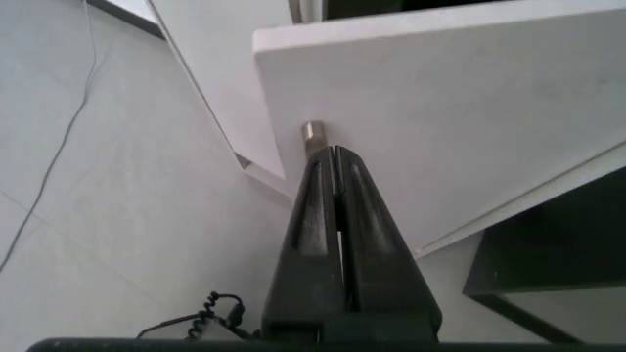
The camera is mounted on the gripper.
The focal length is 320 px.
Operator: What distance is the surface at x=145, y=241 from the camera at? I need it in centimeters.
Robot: Maybe 103.7 centimeters.
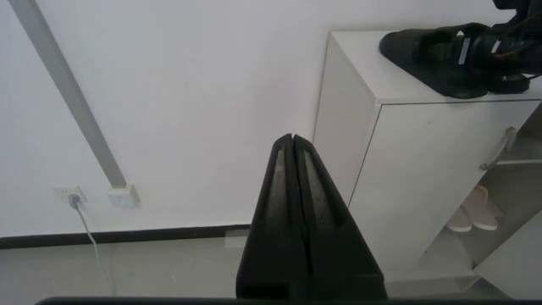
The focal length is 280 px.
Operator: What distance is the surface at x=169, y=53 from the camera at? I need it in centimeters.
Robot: Maybe 64.2 centimeters.
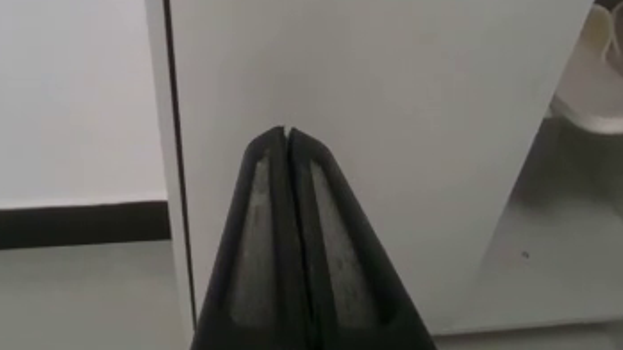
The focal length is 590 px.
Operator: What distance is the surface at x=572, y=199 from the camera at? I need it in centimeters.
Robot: Maybe 79.8 centimeters.
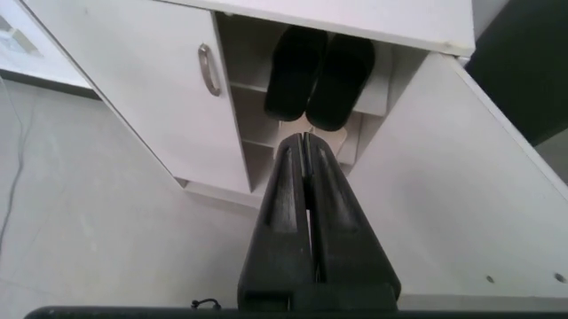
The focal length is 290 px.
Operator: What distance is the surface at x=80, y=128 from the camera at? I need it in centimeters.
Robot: Maybe 125.8 centimeters.
